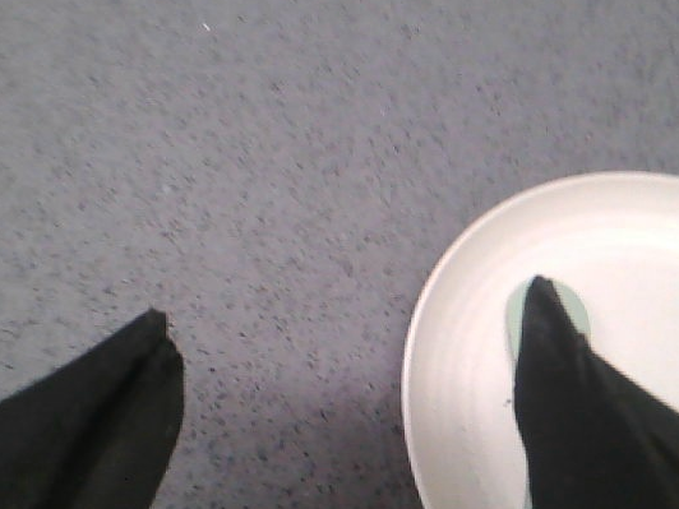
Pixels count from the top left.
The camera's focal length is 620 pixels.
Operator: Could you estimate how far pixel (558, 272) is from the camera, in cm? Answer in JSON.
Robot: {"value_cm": 30.3}
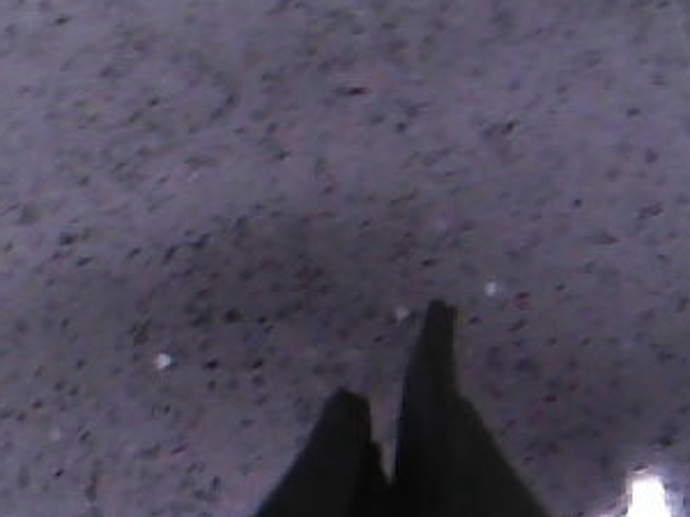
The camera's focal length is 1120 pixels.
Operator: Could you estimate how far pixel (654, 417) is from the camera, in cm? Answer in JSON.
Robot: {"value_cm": 23.1}
